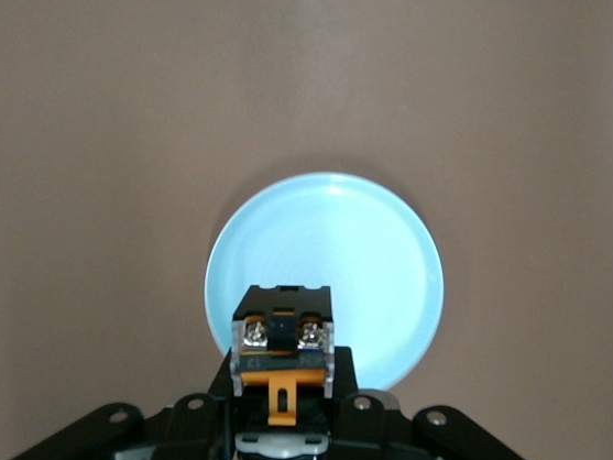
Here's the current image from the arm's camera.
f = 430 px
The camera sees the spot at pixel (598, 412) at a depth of 376 millimetres.
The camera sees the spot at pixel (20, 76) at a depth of 319 millimetres.
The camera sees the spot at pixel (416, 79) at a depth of 328 millimetres.
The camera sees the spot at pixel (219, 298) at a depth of 336 millimetres.
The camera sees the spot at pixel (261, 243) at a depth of 338 millimetres.
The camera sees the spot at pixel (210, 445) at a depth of 96 millimetres.
